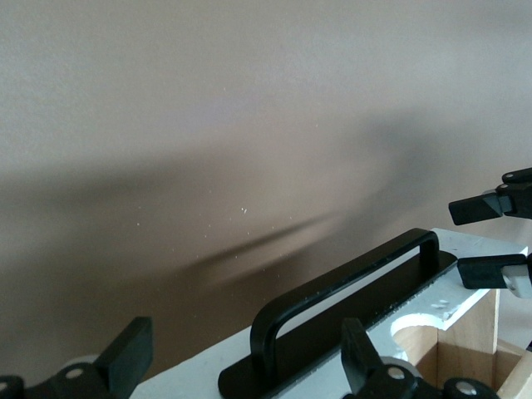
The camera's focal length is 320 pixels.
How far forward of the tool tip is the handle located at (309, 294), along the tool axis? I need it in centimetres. 3.2 centimetres ahead.
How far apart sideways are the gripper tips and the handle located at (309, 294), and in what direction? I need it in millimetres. It comes to 35 millimetres right.
